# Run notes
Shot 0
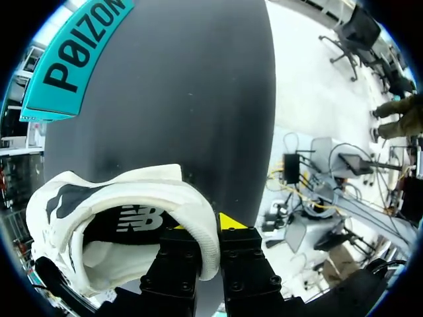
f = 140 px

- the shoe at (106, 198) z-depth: 0.064 meters.
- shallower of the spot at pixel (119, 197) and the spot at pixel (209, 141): The spot at pixel (119, 197).
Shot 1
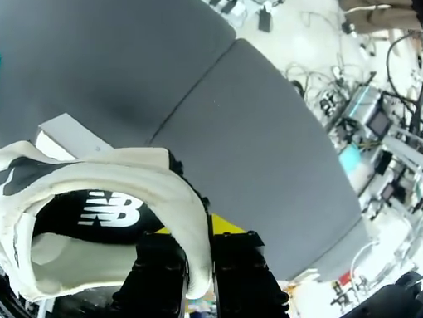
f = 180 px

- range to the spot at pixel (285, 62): 1.012 meters.
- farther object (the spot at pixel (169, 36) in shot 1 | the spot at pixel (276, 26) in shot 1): The spot at pixel (276, 26) in shot 1.
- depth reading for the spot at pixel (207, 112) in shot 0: 0.181 meters.
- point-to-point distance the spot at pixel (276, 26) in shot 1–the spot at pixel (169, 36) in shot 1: 1.051 meters.
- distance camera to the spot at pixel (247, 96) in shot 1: 0.346 meters.
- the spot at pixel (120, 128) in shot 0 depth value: 0.190 meters.
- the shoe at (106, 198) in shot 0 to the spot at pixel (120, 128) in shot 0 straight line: 0.171 meters.
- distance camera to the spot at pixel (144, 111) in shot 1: 0.327 meters.
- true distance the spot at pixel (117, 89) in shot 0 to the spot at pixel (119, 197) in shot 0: 0.228 meters.
